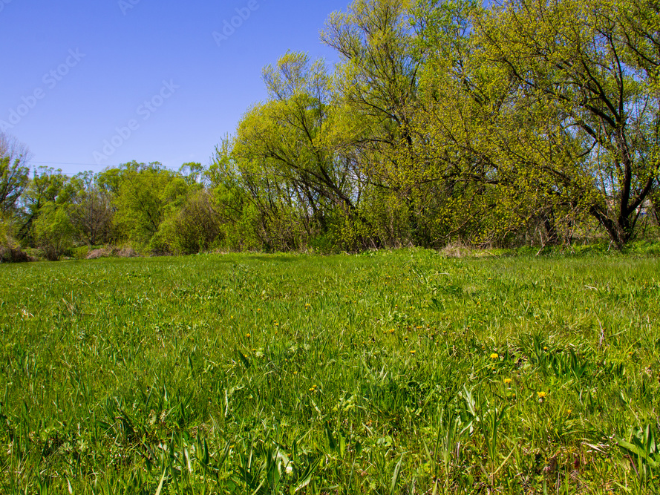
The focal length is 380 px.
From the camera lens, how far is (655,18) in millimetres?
11777

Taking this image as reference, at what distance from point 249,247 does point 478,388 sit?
31.5 meters

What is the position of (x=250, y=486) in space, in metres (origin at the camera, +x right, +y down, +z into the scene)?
(-0.31, 0.93, 1.47)

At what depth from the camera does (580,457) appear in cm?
158

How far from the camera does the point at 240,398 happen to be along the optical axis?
2.27 meters

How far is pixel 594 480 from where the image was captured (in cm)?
147

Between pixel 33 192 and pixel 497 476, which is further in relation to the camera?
pixel 33 192

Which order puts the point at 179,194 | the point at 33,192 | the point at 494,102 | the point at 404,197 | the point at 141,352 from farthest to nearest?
the point at 33,192 → the point at 179,194 → the point at 404,197 → the point at 494,102 → the point at 141,352

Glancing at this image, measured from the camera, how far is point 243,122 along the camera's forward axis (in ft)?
82.3

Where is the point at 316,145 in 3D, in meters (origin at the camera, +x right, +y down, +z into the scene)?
(-0.82, -6.17, 22.92)

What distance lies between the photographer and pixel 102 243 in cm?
5490

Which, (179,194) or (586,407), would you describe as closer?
(586,407)

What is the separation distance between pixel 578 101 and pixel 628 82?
2.41m

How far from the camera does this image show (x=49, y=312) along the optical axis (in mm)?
4889

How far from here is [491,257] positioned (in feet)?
42.2

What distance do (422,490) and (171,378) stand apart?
69.3 inches

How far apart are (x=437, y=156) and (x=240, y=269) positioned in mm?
9213

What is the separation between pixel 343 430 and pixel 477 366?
1131 millimetres

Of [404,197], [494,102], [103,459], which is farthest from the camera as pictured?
[404,197]

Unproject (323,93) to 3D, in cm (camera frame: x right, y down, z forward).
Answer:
(-44, -1011, 2475)

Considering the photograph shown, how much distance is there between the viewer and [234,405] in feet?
7.21

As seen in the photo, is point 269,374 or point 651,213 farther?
point 651,213

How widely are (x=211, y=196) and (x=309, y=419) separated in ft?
115
